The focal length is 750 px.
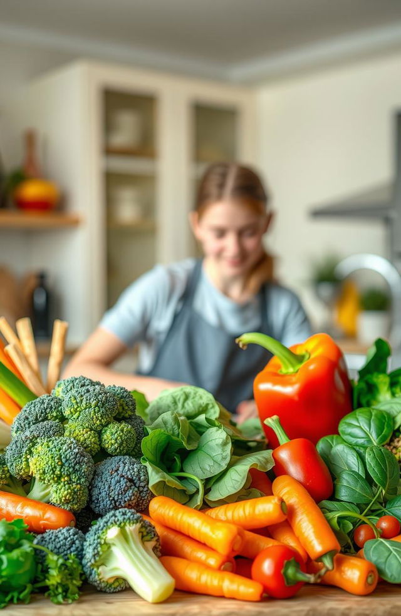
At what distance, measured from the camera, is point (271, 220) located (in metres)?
2.00

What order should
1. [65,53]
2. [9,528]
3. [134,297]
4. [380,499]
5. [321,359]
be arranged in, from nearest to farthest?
1. [9,528]
2. [380,499]
3. [321,359]
4. [134,297]
5. [65,53]

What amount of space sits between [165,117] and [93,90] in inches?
17.7

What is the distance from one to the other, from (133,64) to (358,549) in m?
3.77

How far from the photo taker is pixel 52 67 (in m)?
4.00

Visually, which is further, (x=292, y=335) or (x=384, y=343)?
(x=292, y=335)

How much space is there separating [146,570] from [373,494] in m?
0.30

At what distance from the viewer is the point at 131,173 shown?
383 centimetres

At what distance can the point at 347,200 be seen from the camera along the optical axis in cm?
357

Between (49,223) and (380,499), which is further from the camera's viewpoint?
(49,223)

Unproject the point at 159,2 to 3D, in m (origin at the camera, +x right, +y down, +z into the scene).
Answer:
(-0.18, -1.35, 3.32)

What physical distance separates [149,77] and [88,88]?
1.28ft

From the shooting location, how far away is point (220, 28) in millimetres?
3750

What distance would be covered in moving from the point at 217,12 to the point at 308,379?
283cm

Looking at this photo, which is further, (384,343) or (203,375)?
(203,375)

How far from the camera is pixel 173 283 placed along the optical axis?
198 centimetres

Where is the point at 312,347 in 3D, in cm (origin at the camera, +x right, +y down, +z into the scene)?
(17, 6, 113)

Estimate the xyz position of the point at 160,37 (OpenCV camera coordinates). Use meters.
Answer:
(-0.21, -1.42, 3.94)

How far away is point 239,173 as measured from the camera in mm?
1895

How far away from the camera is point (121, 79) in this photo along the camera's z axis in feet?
12.2

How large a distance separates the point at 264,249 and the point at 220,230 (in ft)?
0.71

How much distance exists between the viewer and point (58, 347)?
4.07ft

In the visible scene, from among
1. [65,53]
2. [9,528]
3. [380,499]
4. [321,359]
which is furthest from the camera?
[65,53]
